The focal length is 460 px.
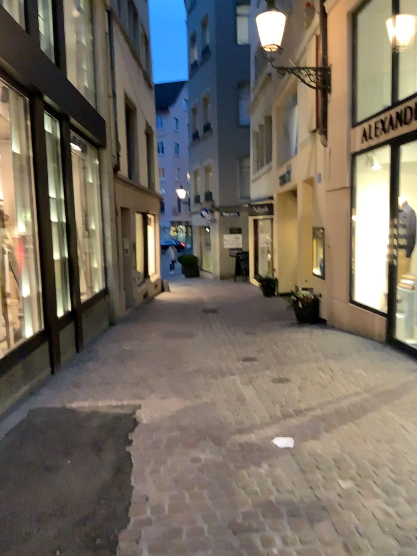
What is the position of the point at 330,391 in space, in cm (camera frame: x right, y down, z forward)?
(112, 108, 421)

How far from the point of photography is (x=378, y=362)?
4.95 m

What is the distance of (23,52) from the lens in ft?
13.4

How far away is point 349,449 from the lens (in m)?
3.05

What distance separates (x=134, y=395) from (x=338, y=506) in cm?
234

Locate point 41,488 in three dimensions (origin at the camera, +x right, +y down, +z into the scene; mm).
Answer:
(-938, 1222, 2607)

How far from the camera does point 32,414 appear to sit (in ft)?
12.4

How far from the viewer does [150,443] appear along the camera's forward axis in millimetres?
3193

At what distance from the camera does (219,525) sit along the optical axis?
7.37ft

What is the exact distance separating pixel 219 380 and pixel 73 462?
6.75ft

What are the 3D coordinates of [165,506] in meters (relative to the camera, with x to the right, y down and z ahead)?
(-0.22, 1.22, 2.41)

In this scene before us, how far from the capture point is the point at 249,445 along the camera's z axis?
3.12 m

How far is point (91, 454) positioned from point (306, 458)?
4.58 ft

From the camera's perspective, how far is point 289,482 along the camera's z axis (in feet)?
8.65

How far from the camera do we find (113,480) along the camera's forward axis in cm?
270
